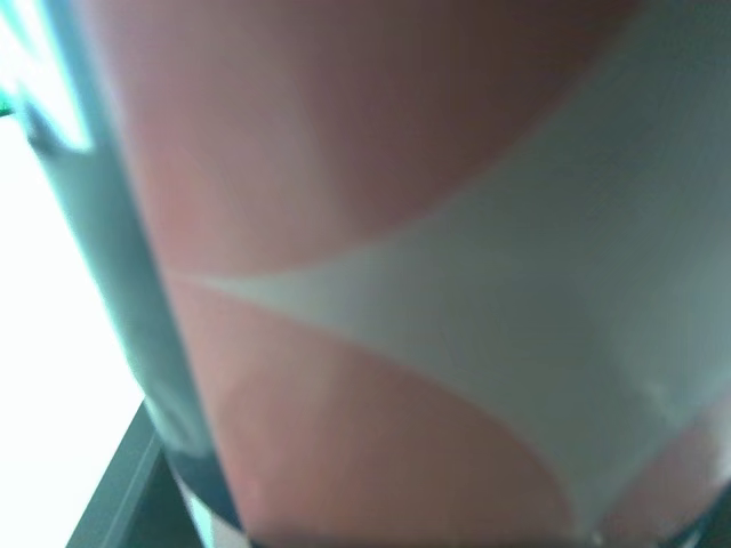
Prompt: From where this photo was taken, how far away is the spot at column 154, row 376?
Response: 7.1 centimetres

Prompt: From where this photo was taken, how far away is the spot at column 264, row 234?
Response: 5.3 centimetres

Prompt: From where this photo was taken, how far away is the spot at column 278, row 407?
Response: 6.5 centimetres

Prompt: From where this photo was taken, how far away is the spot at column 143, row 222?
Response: 5.6 centimetres

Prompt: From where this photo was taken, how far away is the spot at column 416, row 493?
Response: 6.9 centimetres

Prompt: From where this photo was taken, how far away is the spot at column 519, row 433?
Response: 6.4 centimetres

